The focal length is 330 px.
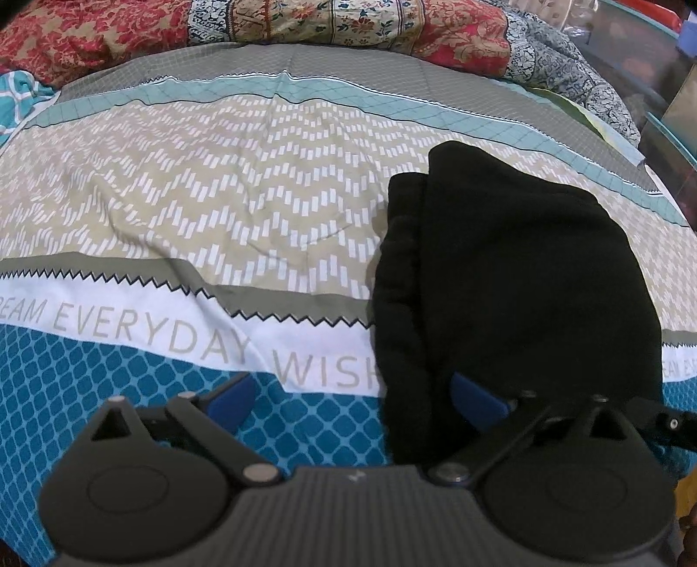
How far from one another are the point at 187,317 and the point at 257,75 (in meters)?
0.371

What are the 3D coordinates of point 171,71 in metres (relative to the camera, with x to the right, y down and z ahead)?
(-0.281, -0.346, 0.342)

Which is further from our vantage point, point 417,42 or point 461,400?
point 417,42

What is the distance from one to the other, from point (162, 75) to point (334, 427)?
52.1 cm

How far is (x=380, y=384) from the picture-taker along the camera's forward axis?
0.167 meters

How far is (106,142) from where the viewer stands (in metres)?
0.229

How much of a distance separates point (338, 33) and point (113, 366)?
606 millimetres

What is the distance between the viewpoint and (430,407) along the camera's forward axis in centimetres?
14.1

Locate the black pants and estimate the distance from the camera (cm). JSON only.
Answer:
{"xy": [514, 271], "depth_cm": 15.8}

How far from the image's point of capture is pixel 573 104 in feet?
1.780

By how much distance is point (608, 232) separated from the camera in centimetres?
18.8

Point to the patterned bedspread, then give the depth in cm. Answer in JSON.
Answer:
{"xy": [196, 196], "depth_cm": 20.4}

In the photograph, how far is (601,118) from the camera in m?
0.550

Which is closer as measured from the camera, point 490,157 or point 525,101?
point 490,157

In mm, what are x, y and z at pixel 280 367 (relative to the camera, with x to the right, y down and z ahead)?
(-39, 35, 161)

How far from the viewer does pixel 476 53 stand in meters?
0.485

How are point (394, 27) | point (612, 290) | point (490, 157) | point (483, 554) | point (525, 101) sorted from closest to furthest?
point (483, 554) < point (612, 290) < point (490, 157) < point (394, 27) < point (525, 101)

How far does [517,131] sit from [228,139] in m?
0.389

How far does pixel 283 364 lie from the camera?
163 mm
